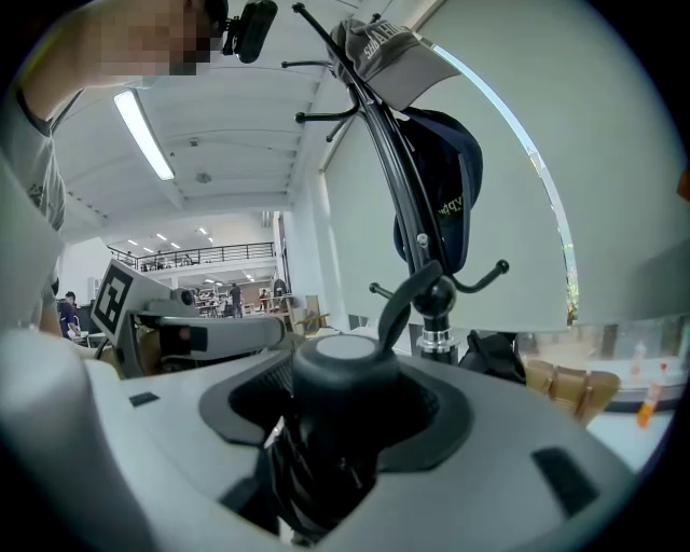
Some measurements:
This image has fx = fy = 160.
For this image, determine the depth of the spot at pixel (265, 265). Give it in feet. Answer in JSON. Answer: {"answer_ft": 11.6}
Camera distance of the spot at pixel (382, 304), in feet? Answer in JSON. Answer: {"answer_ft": 4.0}
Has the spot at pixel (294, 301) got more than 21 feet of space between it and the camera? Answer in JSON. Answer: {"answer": false}
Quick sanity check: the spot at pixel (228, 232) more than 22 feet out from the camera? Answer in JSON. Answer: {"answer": false}
